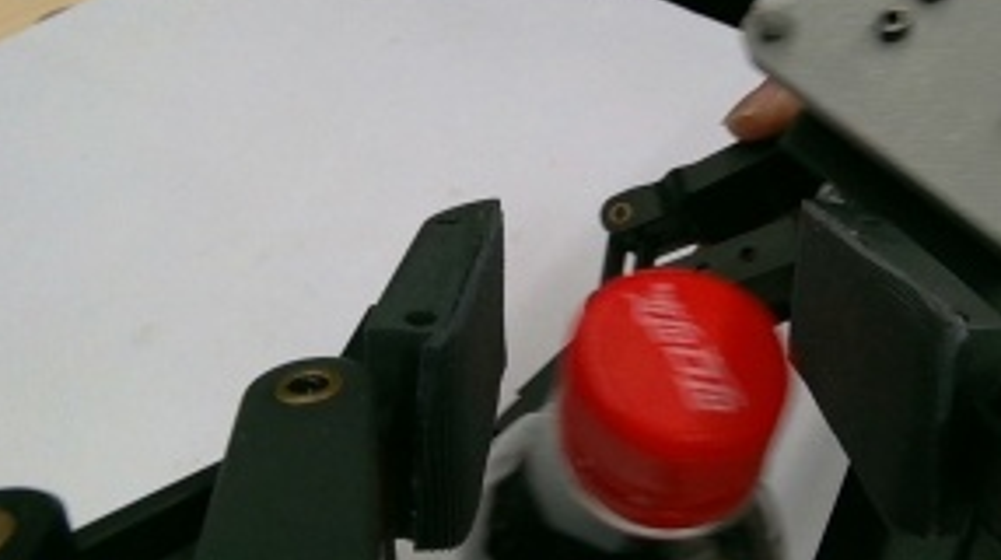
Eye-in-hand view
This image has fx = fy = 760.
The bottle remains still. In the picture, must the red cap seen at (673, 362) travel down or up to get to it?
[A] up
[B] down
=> [B]
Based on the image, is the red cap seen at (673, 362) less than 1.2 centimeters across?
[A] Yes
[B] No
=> [B]
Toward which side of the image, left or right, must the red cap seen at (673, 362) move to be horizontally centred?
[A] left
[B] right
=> [A]
